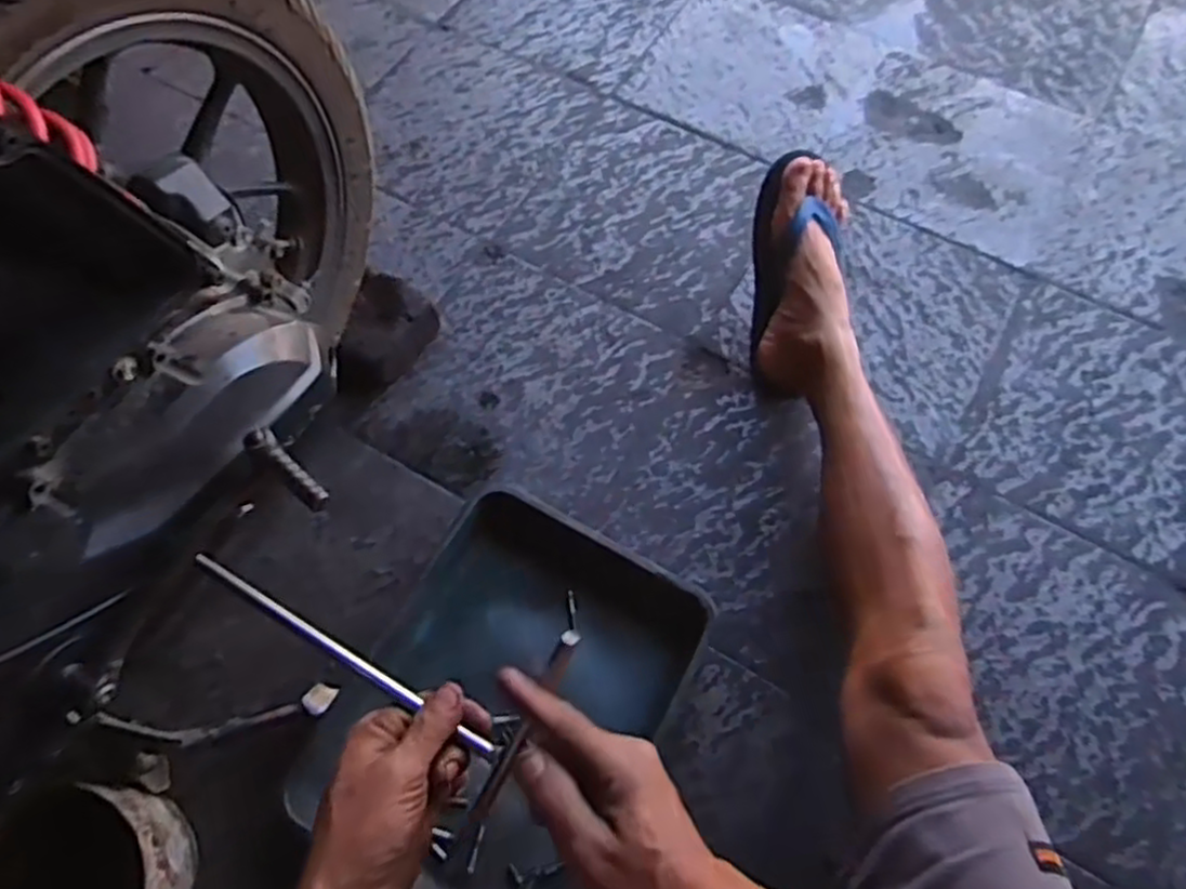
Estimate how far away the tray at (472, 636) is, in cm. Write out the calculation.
Endpoints: (532, 501), (306, 832)
Real size ≈ 37.9 cm
Size in pixels = √((532 − 306)² + (832 − 501)²) = 401 px
Focal length ≈ 780 px
Depth = focal length × real size / size in pixels = 780 × 37.9 / 401 = 73.7 cm
